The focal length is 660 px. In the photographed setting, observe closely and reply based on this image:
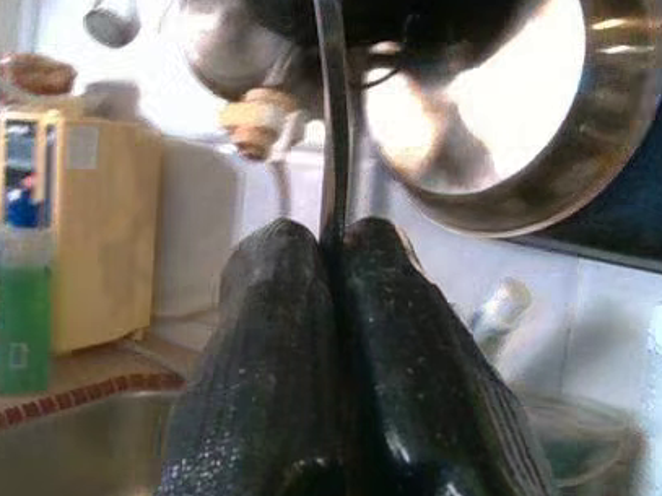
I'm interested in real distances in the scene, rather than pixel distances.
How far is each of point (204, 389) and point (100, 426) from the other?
70.0 centimetres

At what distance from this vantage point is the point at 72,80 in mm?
860

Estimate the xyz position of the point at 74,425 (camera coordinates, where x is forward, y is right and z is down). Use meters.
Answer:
(0.668, -0.269, 0.186)

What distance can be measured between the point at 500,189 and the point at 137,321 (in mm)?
501

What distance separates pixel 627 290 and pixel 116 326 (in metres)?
0.561

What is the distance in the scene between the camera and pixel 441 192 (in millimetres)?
581

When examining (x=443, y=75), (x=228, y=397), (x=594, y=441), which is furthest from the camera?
(x=443, y=75)

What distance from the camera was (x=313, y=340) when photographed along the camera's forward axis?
68mm

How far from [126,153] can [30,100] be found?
15.6 cm

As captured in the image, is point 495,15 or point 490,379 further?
point 495,15

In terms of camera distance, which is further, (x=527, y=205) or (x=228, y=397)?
(x=527, y=205)

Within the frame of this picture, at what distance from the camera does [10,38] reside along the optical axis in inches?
40.12

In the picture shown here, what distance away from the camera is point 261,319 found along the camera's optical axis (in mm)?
70

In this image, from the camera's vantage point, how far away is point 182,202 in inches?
33.38

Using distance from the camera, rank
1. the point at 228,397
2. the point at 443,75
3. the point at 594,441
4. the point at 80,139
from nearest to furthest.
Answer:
the point at 228,397
the point at 594,441
the point at 443,75
the point at 80,139

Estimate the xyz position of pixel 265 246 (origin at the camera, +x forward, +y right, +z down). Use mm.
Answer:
(87, -9, 0)

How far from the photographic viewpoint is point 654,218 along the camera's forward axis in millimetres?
524

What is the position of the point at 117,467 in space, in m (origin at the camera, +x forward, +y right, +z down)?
(0.718, -0.237, 0.245)

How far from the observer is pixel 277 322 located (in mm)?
69

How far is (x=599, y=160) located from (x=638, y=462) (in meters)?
0.226

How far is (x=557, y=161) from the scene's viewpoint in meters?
0.517

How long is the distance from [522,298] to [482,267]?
10.1 cm

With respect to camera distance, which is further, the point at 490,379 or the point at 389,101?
the point at 389,101
